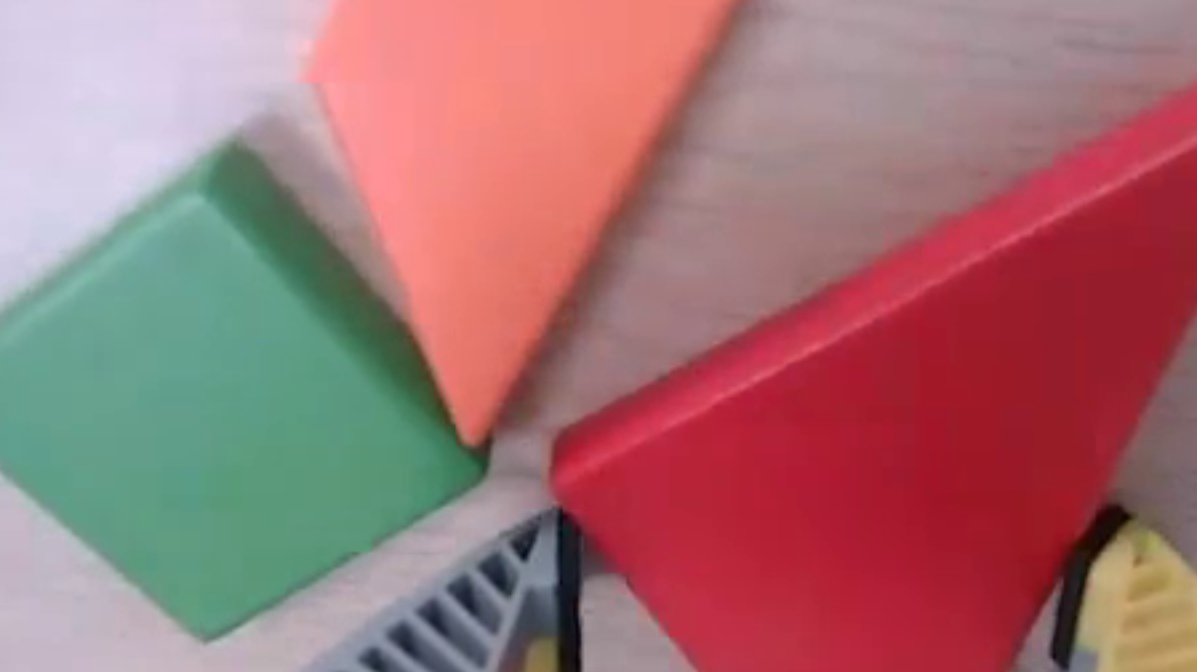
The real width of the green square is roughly 3.5 centimetres.
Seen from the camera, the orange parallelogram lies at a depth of 9.3 centimetres.
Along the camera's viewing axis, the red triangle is 11.0 centimetres out.
